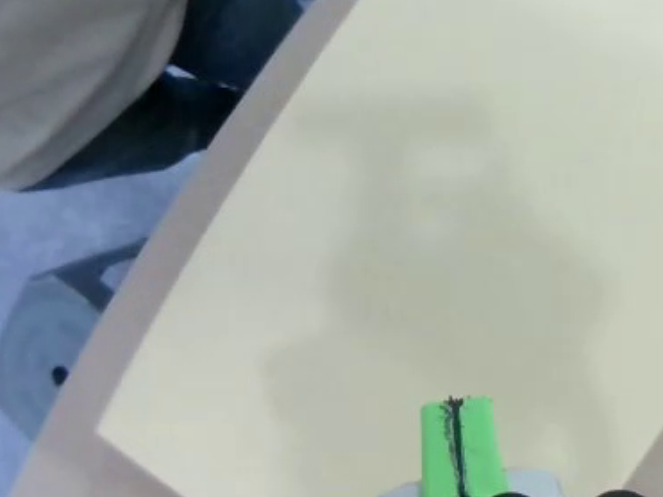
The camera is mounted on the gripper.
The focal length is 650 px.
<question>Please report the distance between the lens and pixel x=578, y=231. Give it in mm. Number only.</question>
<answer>255</answer>
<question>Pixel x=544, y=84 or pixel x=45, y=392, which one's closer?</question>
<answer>pixel x=544, y=84</answer>
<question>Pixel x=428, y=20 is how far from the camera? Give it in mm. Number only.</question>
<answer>261</answer>
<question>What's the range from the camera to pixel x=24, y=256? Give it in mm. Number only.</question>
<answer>1431</answer>
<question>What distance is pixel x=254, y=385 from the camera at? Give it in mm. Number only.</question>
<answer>273</answer>
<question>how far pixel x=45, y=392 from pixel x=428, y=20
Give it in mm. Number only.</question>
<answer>911</answer>
